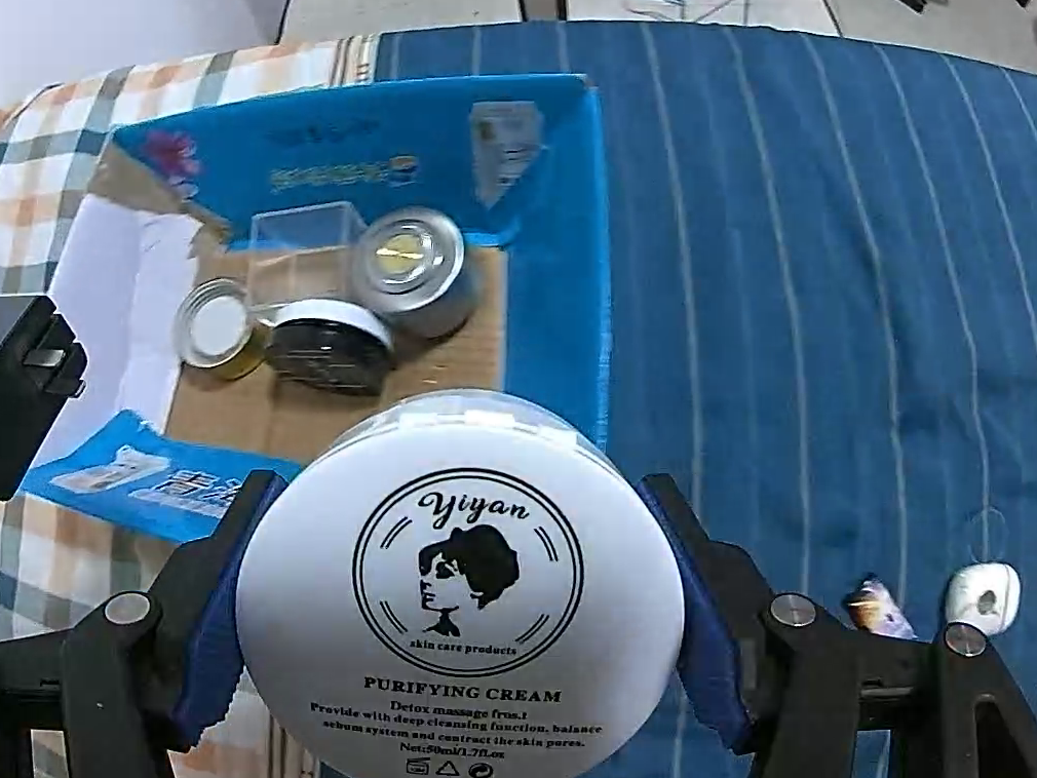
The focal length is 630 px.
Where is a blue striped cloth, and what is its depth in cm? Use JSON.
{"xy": [876, 350], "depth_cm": 33.1}
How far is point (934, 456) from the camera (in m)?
0.300
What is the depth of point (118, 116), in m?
0.560
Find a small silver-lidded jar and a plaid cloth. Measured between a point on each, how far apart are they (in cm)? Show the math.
Small silver-lidded jar: at (409, 267), depth ≈ 35.4 cm
Plaid cloth: at (21, 569), depth ≈ 41.3 cm
Difference across the image ≈ 42.1 cm
Depth difference = 41.3 - 35.4 = 5.9 cm
Straight-line distance = √(difference across the image² + depth difference²) = √(42.1² + 5.9²) = 42.5 cm
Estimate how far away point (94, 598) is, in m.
0.390
